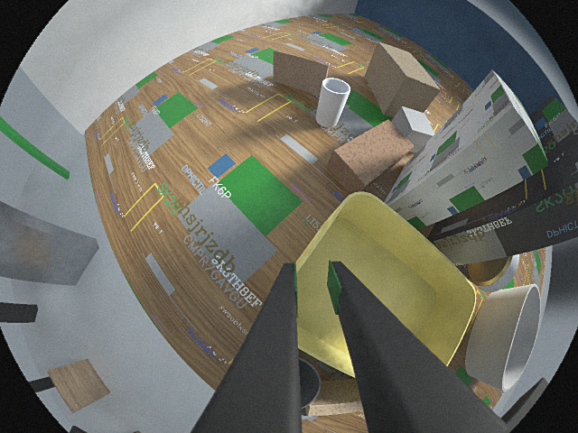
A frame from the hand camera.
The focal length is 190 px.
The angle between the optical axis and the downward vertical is 17 deg.
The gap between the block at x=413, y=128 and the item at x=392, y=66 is 2.4 cm.
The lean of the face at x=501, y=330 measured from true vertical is 4 deg.
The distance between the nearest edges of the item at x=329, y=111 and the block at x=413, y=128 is 8.5 cm.
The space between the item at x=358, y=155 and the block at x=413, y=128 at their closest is 0.5 cm.
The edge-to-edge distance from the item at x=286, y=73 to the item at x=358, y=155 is 10.2 cm.
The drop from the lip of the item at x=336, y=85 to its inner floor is 5.8 cm.
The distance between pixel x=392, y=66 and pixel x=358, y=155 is 18.0 cm.
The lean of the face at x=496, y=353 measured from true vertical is 4 deg.
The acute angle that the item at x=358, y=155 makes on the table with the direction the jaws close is 36 deg.
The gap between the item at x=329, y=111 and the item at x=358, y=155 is 4.2 cm.
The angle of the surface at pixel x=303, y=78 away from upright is 0 deg.
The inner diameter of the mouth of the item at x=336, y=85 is 3.0 cm.
